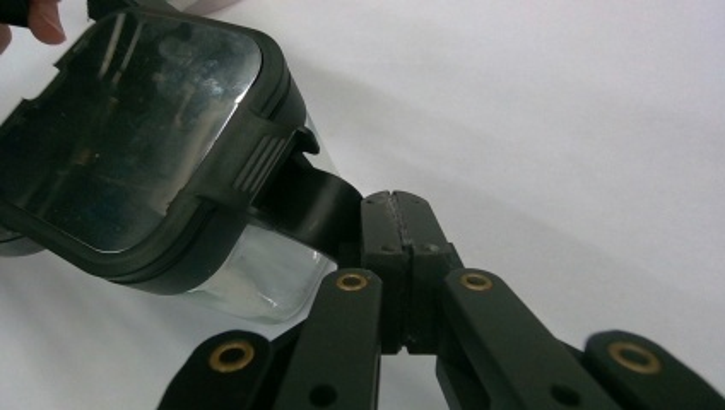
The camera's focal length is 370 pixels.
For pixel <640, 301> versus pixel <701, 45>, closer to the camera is pixel <640, 301>.
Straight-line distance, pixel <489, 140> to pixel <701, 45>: 4.1 inches.
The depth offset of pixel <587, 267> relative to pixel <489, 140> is -1.3 inches.
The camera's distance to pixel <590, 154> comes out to 6.2 inches.
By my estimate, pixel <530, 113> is 6.8 inches from the camera.
